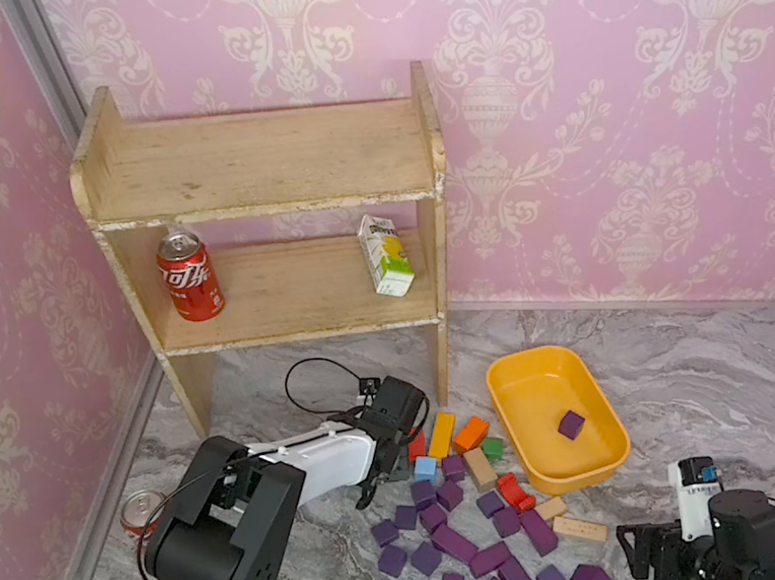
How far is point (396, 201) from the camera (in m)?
0.758
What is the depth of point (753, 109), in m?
0.960
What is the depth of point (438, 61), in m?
0.909
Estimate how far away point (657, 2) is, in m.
0.846
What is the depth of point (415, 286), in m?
0.951
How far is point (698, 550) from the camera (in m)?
0.728
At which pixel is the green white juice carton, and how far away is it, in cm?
(383, 246), 93.7 cm
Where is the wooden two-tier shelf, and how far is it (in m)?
(229, 231), 1.145 m
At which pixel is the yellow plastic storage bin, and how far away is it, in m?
(554, 410), 1.052 m
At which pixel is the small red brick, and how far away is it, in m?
(509, 486), 0.989 m
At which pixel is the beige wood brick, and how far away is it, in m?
(480, 468), 0.989 m
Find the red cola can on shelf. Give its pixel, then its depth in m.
(187, 270), 0.839 m
